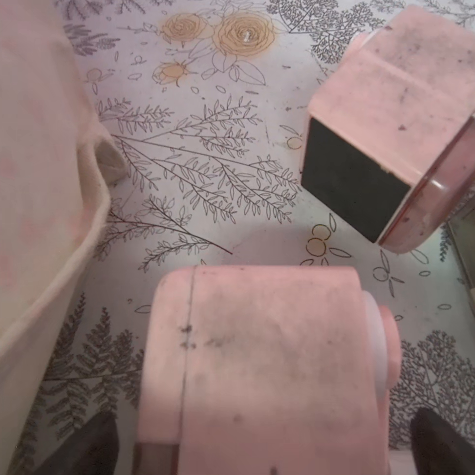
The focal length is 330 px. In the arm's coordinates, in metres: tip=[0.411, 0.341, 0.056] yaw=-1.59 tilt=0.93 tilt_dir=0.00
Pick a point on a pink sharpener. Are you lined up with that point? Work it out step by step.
Pink sharpener: pixel (266, 364)
Going straight down, the gripper lands at: (264, 434)
Gap right in the image ≈ 0.001 m
Gap up in the image ≈ 0.016 m
Image right, in the arm's axes = (cos(yaw), sin(yaw)) = (cos(-1.59), sin(-1.59)) = (-0.019, -1.000)
Image up, in the arm's axes = (-sin(yaw), cos(yaw)) = (1.000, -0.019)
Move = gap right × image right + gap up × image up = 0.001 × (-0.019, -1.000) + 0.016 × (1.000, -0.019) = (0.016, -0.001) m
Goal = tip + move = (0.411, 0.341) + (0.016, -0.001) = (0.427, 0.340) m
Distance to move = √(0.016² + (-0.001)²) = 0.016 m
Lined up (within 0.02 m)? 0.016 < 0.02, so yes
